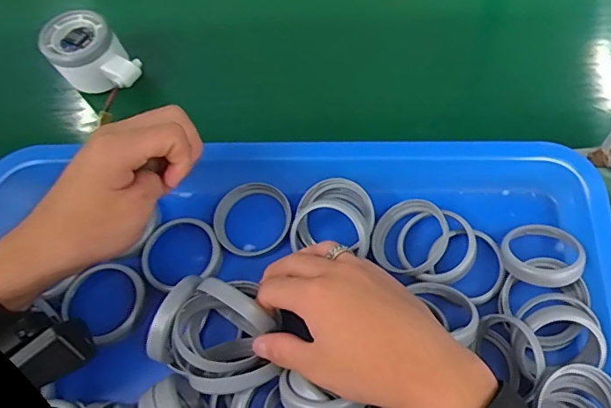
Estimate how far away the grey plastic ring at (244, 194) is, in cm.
40.5
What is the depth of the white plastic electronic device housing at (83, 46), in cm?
46.7
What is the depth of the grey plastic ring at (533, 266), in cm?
38.7
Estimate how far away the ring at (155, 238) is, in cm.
39.6
